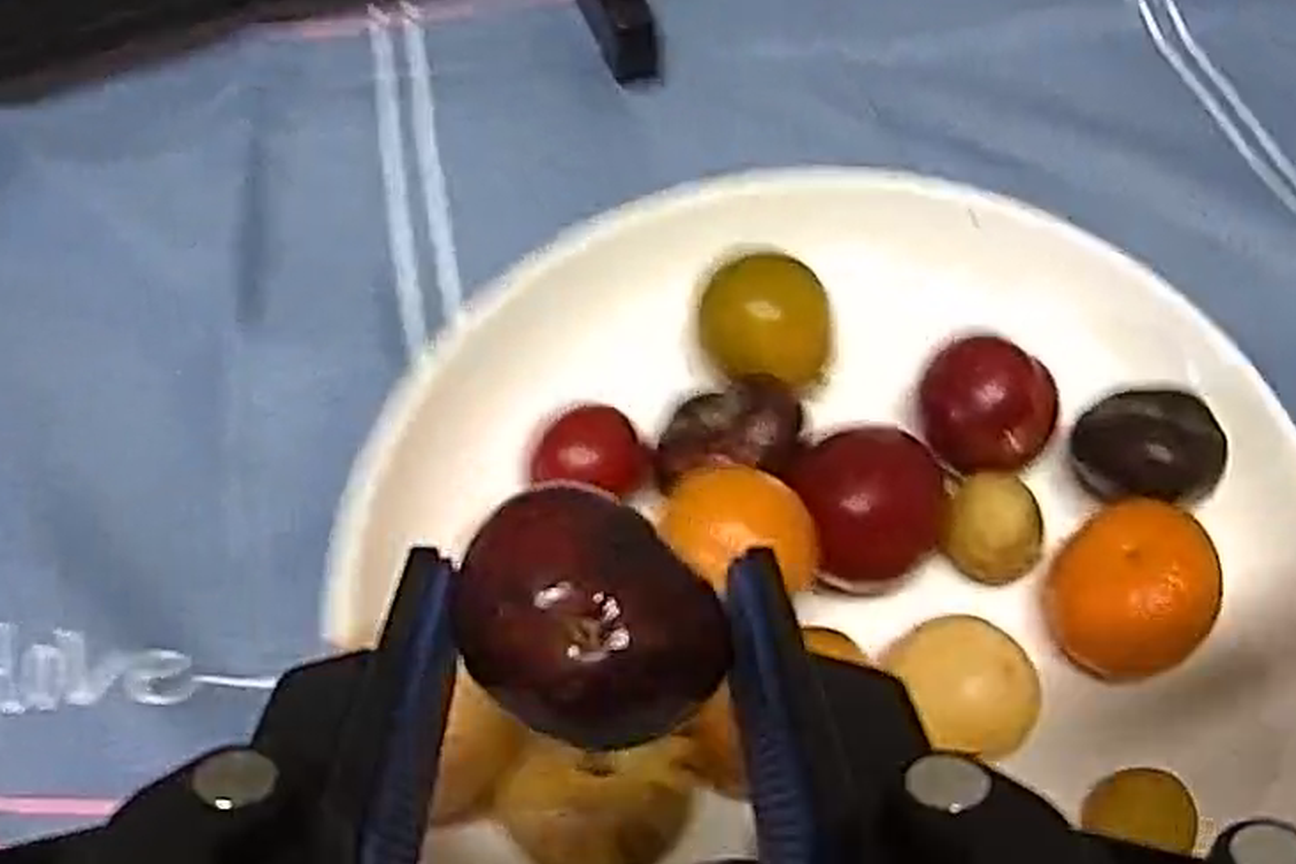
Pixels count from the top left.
Question: Is a finger opening of 18mm wide enough for the dark purple fruit at pixel (590, 632)?
A. No B. Yes
Answer: A. No

Question: Tell me the move, in the camera's own directions (left/right, up/down, forward/back), that brings the dark purple fruit at pixel (590, 632) to where the dark maroon fruit at pixel (748, 425) is.
A. right: 38mm / up: 2mm / forward: 153mm B. left: 38mm / up: 2mm / forward: 153mm
Answer: A. right: 38mm / up: 2mm / forward: 153mm

Question: From the camera's view, compared with the dark purple fruit at pixel (590, 632), is the white plate at pixel (916, 257) right or left?
A. left B. right
Answer: B. right

Question: When the white plate at pixel (916, 257) is moved over to the dark purple fruit at pixel (590, 632), does it end up farther from the camera or closer to it?
A. closer B. farther
Answer: A. closer

Question: From the white plate at pixel (916, 257), which vertical direction in the image leads to the dark maroon fruit at pixel (748, 425)? Choose up or down.
A. down B. up
Answer: A. down

